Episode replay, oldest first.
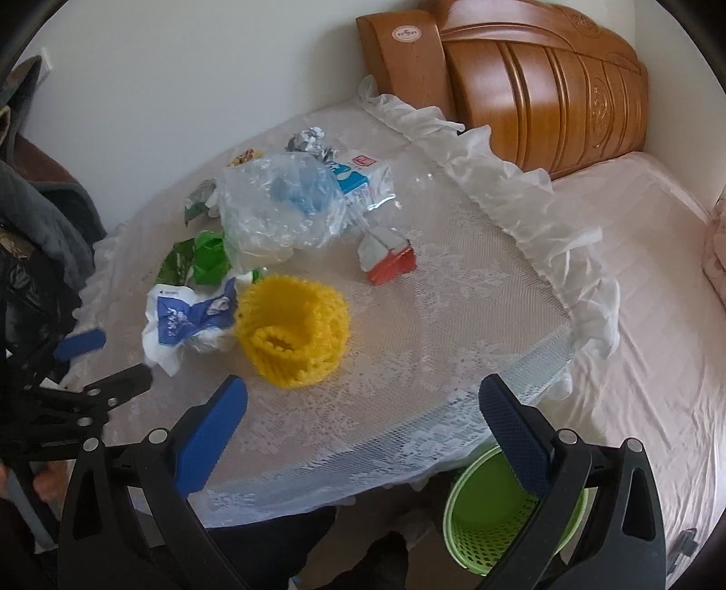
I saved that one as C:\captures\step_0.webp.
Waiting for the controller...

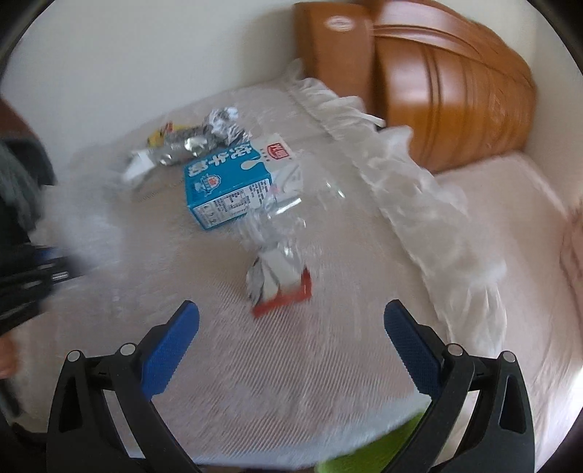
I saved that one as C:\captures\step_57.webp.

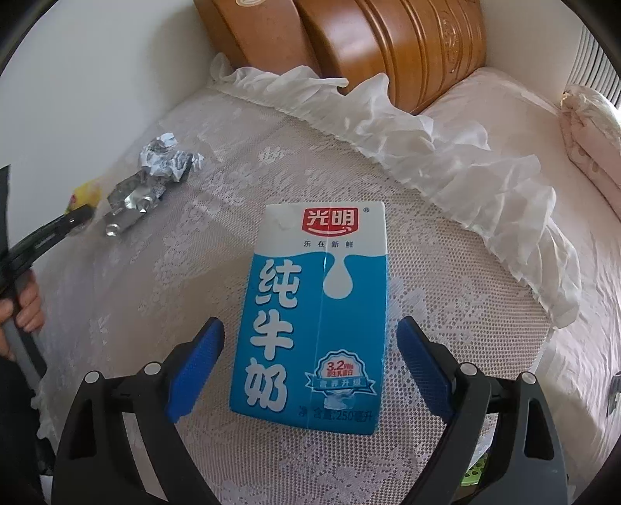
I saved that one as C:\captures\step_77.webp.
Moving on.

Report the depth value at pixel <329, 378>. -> 3.4 in
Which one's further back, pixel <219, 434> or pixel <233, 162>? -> pixel <233, 162>
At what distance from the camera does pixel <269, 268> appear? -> 4.4 in
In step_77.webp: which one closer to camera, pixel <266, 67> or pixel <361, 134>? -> pixel <361, 134>
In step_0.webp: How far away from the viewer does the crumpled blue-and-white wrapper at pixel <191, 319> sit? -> 7.9 in
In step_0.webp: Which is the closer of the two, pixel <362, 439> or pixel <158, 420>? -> pixel <362, 439>
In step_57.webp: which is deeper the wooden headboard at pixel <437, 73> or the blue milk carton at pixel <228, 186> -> the wooden headboard
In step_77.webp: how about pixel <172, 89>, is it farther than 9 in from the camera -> yes
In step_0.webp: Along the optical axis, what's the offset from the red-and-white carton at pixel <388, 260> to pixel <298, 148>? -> 4.0 in
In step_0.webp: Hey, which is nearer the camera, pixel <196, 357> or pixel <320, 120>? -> pixel <196, 357>
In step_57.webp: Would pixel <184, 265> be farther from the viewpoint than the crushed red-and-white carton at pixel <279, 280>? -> yes
